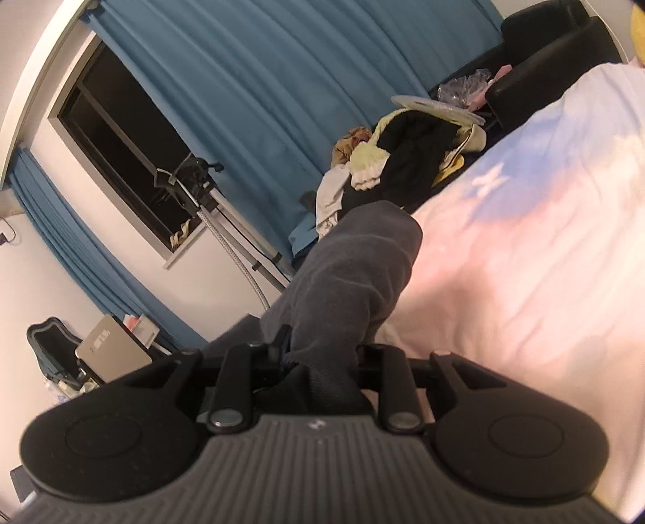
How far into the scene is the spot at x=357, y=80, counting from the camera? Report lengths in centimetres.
Approximately 120.1 cm

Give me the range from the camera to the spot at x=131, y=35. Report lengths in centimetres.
Approximately 101.8 cm

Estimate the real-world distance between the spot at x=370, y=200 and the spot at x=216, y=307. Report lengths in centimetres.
Approximately 127.0 cm

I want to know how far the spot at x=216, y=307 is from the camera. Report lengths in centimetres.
Approximately 182.0 cm

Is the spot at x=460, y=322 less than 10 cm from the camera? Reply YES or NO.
NO

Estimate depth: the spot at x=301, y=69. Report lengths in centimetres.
Approximately 118.1 cm

